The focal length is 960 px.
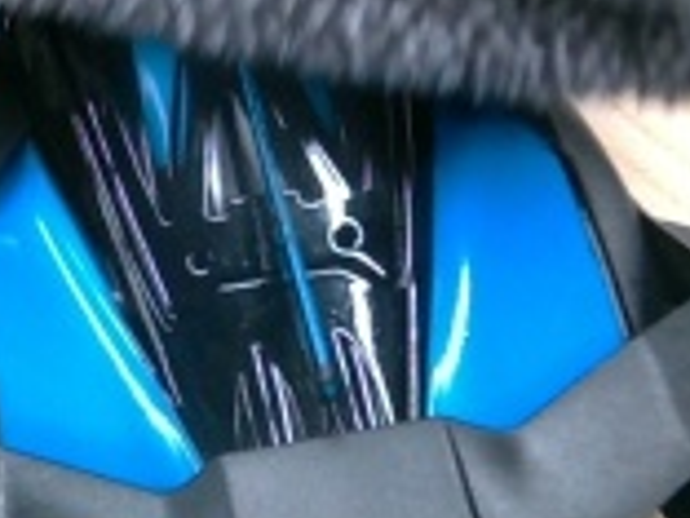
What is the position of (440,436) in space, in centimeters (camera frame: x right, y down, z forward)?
(0.6, 1.1, 6.5)

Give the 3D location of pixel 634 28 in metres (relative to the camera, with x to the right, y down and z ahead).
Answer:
(0.022, -0.018, 0.078)

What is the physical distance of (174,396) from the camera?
2.68 inches

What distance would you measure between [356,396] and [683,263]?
1.30 inches

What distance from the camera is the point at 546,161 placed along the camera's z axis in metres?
0.08

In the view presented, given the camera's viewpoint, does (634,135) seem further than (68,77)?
Yes

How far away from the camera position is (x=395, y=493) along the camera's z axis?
62 mm

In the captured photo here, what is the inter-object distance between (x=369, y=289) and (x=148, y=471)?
0.02 m

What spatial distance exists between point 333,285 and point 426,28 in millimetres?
20

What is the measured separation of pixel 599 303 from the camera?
0.247ft

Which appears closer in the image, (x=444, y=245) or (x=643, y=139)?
(x=444, y=245)

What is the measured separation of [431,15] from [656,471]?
3.4 cm

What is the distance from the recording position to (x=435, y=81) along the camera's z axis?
73mm

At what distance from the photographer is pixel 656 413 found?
0.227 ft

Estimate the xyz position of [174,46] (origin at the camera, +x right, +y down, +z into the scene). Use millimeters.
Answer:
(-14, -17, 76)

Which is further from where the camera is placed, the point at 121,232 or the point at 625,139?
the point at 625,139

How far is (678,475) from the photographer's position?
0.07 m

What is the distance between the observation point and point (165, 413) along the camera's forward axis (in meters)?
0.07

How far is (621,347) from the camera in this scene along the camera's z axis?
7.2 cm

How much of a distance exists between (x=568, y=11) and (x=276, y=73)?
23 millimetres
